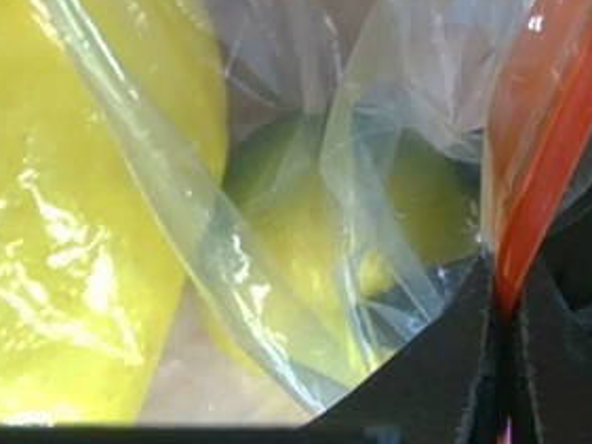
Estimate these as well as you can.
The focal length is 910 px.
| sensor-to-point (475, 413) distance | 8.4 centimetres |
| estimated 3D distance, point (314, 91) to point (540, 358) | 16.3 centimetres |
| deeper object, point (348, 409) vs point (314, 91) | point (314, 91) |
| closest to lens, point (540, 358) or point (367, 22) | point (540, 358) |
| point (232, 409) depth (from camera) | 28.8 centimetres |
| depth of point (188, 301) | 26.5 centimetres |
